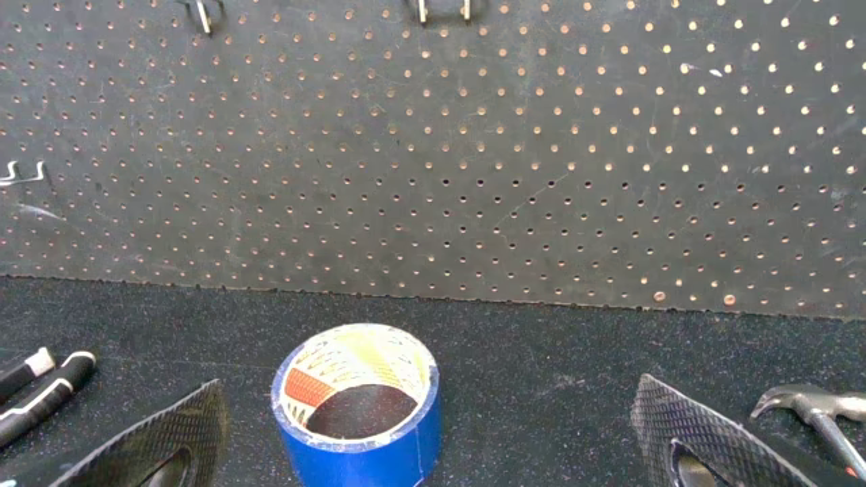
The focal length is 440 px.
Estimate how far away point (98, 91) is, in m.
0.34
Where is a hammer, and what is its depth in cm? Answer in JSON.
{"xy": [816, 405], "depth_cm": 25.6}
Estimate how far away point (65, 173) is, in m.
0.38
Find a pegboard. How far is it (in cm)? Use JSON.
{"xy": [585, 153], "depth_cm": 30.6}
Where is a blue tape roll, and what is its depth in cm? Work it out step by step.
Position in the image: (389, 459)
Edge pixels: (272, 405), (439, 405)
Apparent span = 439 - 272 = 167 px
Real span ≈ 8.5 cm
Depth = focal length · real span / apparent span = 440 · 8.5 / 167 = 22.4 cm
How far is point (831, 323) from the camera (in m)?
0.33
